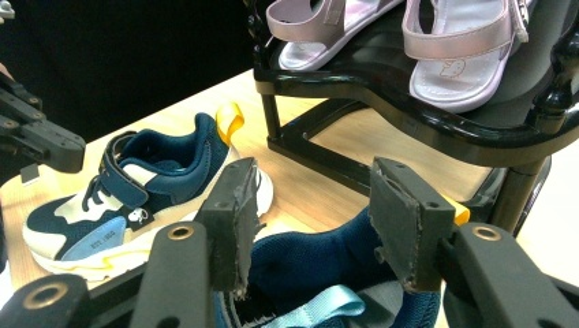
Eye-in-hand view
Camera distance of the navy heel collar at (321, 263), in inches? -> 6.4
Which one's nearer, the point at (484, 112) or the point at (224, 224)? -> point at (224, 224)
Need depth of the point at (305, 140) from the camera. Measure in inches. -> 14.1
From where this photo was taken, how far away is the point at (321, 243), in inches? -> 6.2
